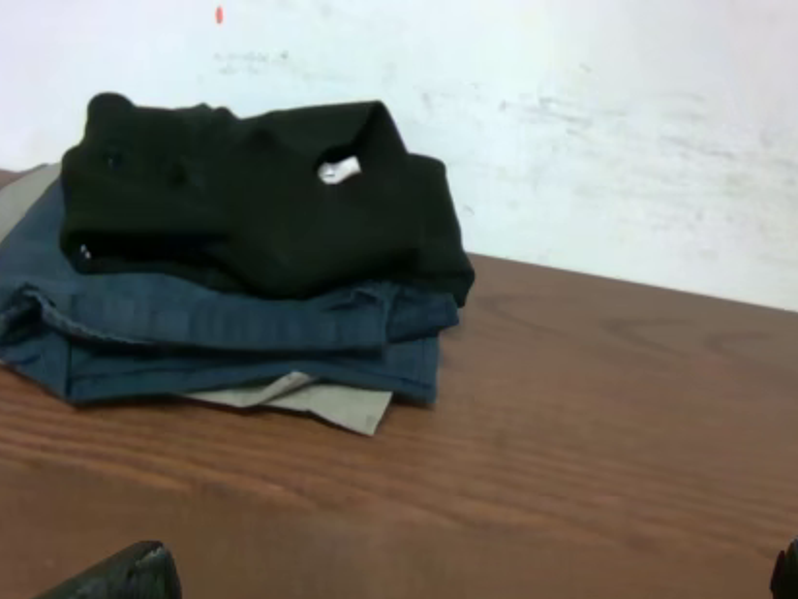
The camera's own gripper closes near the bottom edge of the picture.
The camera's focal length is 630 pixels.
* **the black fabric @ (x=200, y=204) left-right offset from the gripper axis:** 6.1 in left
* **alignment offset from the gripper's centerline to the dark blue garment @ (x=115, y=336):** 7.0 in left, then 2.3 in down
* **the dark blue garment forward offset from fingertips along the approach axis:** 8.2 in
